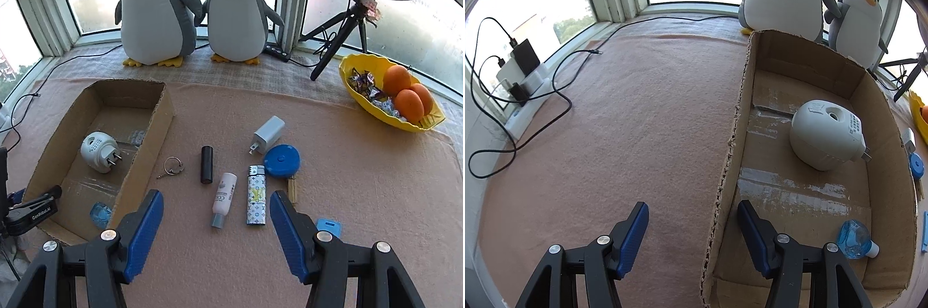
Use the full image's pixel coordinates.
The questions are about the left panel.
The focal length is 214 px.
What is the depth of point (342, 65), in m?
0.355
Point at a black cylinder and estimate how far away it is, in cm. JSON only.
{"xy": [206, 164], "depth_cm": 28.5}
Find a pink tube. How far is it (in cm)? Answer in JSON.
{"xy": [225, 196], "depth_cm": 25.3}
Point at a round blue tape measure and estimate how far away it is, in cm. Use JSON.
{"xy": [282, 160], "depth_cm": 27.4}
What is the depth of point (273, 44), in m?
0.464
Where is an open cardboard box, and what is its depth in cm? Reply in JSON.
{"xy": [165, 109], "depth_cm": 30.7}
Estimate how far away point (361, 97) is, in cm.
29.5
